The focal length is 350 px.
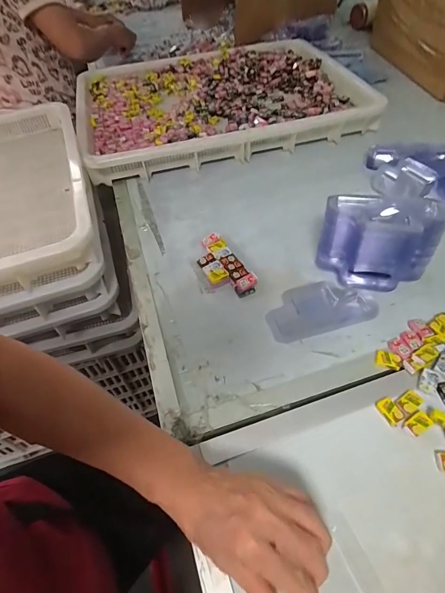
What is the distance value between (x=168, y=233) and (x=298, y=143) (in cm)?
35.6

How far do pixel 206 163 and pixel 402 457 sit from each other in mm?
612

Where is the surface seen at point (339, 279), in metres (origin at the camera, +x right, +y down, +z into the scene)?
(0.166, -0.024, 0.499)

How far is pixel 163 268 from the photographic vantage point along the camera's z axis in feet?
1.776

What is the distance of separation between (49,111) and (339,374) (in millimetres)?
782

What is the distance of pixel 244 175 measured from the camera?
697mm

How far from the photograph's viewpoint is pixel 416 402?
1.235 ft

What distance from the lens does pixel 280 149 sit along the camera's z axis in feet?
2.397

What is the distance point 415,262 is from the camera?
1.512 ft

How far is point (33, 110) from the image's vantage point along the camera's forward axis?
753 mm

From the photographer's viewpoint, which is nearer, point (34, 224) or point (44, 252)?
point (44, 252)

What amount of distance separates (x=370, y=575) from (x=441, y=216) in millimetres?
378

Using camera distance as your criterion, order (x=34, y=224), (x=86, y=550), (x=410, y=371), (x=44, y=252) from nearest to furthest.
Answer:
(x=86, y=550) < (x=410, y=371) < (x=44, y=252) < (x=34, y=224)

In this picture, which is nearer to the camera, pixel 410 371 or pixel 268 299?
pixel 410 371

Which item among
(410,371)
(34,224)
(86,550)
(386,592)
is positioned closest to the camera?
(386,592)

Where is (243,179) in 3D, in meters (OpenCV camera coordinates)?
(0.041, -0.228, 0.684)

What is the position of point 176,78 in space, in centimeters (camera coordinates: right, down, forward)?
(-12.0, -56.8, 91.0)

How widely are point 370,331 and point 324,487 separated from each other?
0.196 m

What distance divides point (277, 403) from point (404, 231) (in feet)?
0.821

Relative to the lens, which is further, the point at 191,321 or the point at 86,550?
the point at 191,321

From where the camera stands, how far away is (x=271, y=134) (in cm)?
68.0

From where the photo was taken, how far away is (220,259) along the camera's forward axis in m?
0.517

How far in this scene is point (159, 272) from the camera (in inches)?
21.16
